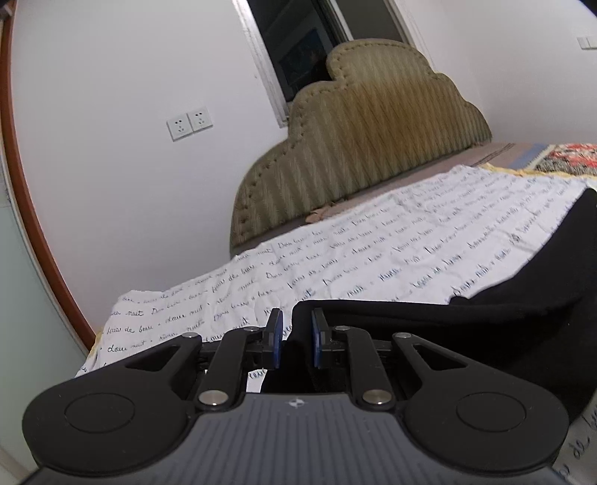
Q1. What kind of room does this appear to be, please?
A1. It appears to be a bedroom.

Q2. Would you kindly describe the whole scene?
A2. A bed with a curved, striped, upholstered headboard stands against a pale wall, below a window and near some wall outlets. Its white sheet is printed with dark script, and a black piece of fabric lies across it near the gripper. Some patterned, colourful fabric is visible at the far right.

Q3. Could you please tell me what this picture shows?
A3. The picture shows a gripper in front of a bed with a white sheet covered in handwriting-style print, with a black cloth lying on it.

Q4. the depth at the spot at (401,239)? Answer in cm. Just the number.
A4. 57.2

